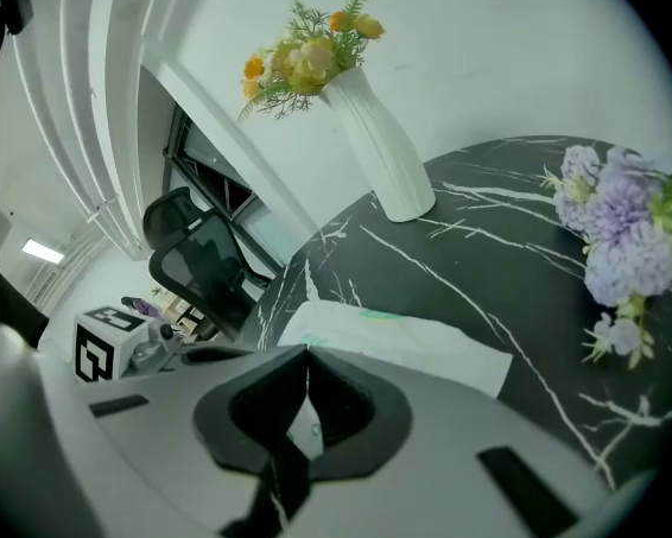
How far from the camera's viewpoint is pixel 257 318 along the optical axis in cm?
34.5

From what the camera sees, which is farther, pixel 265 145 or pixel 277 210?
pixel 277 210

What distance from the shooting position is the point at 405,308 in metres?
0.186

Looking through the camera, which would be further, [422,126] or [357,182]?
[357,182]

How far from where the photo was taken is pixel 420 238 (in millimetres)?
245

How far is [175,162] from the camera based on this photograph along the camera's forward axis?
3.331ft

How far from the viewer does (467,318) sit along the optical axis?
141 mm

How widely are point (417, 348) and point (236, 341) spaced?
34.9cm

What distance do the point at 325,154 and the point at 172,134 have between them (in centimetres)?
137.4

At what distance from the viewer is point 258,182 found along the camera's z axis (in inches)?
24.63

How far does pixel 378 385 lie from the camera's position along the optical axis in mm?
70

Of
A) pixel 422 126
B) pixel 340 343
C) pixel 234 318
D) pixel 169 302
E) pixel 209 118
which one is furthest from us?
pixel 169 302

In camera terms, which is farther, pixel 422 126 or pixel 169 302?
pixel 169 302

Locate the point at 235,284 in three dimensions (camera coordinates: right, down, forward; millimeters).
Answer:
(-475, 78, 774)

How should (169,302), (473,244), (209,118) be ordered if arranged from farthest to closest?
(169,302) → (209,118) → (473,244)

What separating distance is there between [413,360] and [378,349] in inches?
0.98

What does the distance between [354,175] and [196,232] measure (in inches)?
26.76

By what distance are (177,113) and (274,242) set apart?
129.6 cm

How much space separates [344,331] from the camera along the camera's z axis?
146mm

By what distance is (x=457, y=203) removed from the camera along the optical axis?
24.5cm

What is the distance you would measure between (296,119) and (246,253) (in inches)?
58.17

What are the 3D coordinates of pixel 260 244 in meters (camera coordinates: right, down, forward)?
(-0.726, -0.240, 1.626)

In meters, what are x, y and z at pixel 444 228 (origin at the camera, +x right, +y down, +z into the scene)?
(0.151, -0.054, 0.229)
